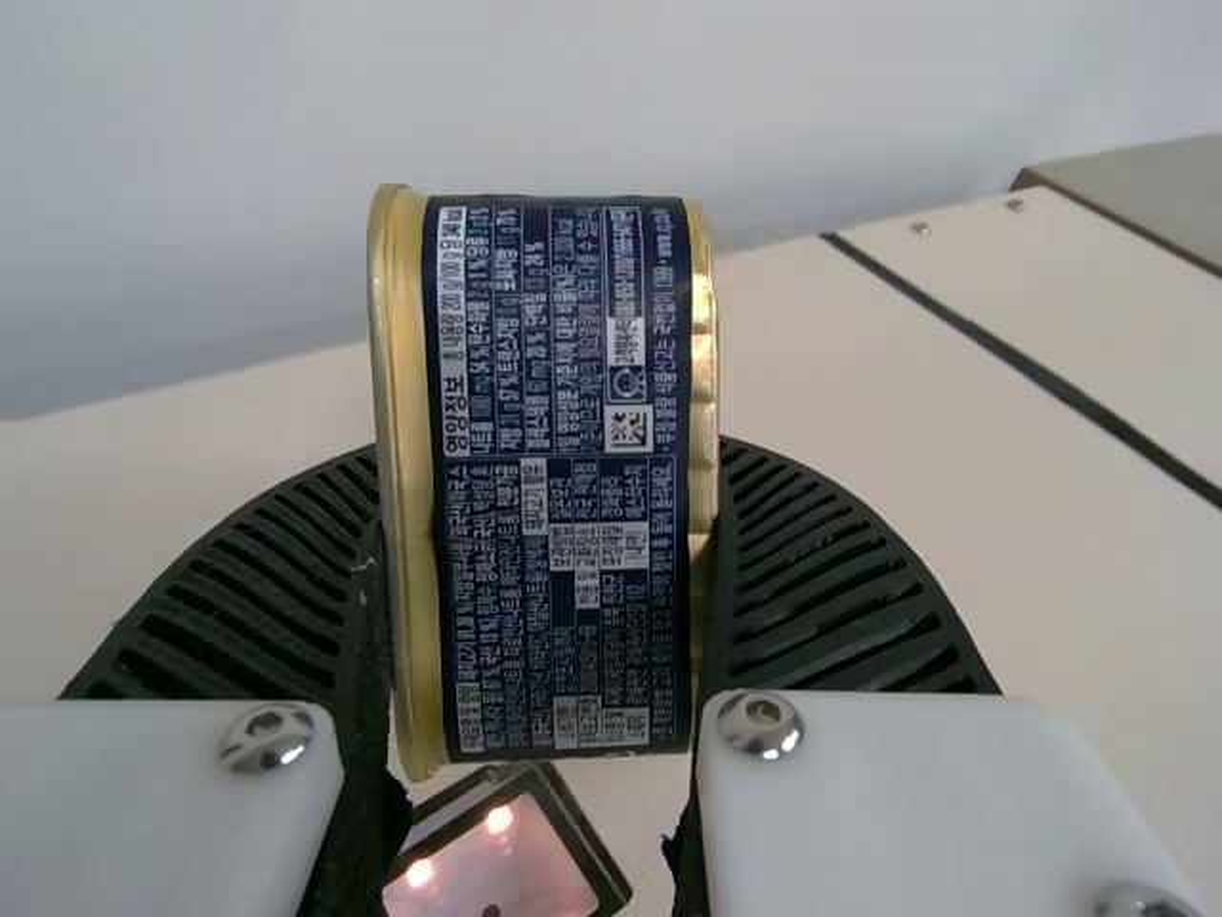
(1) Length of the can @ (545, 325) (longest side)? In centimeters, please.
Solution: 8.0 cm
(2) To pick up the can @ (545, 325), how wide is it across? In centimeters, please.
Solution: 4.7 cm
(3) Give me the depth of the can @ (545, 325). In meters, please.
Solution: 0.100 m
